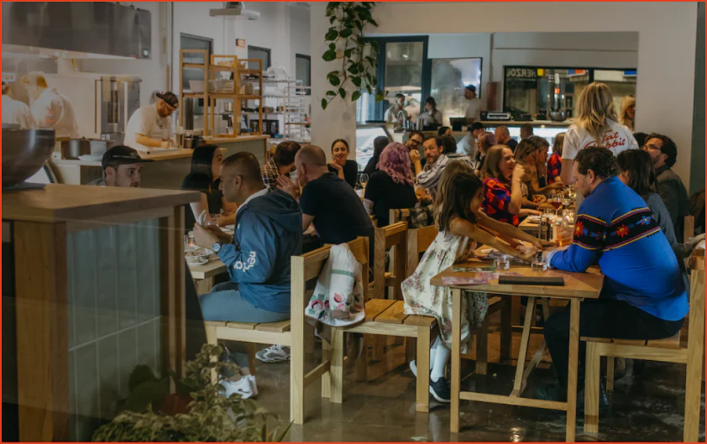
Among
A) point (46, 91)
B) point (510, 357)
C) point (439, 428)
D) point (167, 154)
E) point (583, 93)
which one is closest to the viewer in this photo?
point (46, 91)

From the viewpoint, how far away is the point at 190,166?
324cm

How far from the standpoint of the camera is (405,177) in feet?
19.6

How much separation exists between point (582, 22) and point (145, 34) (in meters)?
5.92

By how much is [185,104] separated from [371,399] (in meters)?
4.31

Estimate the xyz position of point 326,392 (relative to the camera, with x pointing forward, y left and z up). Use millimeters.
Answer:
(4031, 135, -841)

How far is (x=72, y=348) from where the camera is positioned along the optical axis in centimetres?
180

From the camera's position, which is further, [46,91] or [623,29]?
[623,29]

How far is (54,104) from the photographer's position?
2.08 meters

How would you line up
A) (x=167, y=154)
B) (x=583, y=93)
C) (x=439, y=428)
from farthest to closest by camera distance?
(x=583, y=93)
(x=439, y=428)
(x=167, y=154)

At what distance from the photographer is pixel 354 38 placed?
7898 mm

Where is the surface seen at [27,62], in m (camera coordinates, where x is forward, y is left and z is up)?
(1.93, 0.77, 0.38)

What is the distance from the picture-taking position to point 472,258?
13.6 feet

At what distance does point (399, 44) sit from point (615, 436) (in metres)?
5.16

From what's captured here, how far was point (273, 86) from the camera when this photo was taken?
10922mm

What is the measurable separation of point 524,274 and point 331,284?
87 cm

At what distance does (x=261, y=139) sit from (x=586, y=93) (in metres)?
3.08

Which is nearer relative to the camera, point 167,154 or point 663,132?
point 167,154

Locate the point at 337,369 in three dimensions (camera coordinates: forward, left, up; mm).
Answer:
(3973, 80, -718)

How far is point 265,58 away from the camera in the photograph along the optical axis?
1157 cm

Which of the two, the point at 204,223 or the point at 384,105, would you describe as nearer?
the point at 204,223

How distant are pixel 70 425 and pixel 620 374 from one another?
343 centimetres

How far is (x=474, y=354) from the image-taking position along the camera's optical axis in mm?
4750
